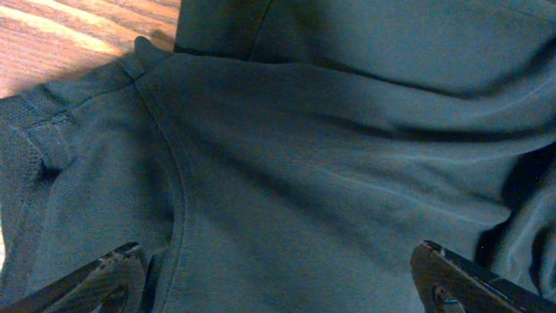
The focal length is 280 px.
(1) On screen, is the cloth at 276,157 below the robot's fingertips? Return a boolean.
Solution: False
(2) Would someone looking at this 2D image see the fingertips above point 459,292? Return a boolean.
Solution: True
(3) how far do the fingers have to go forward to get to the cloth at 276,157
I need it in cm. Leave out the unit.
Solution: 10.3
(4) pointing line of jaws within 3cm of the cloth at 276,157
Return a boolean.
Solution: True
